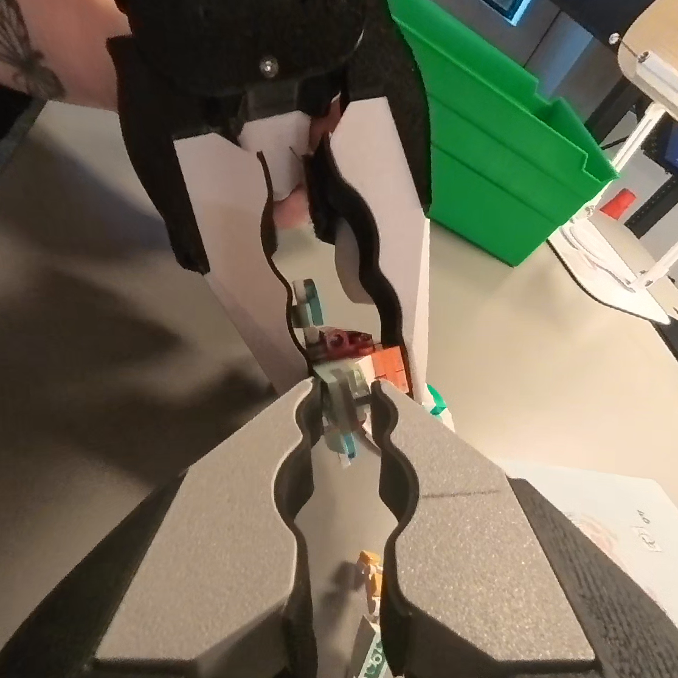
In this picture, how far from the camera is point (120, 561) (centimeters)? Point (120, 561) sits about 7.3 centimeters away.
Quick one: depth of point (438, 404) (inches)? Roughly 9.4 inches from the viewpoint.
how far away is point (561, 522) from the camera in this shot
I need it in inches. 3.1 inches.
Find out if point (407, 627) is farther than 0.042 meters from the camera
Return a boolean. true
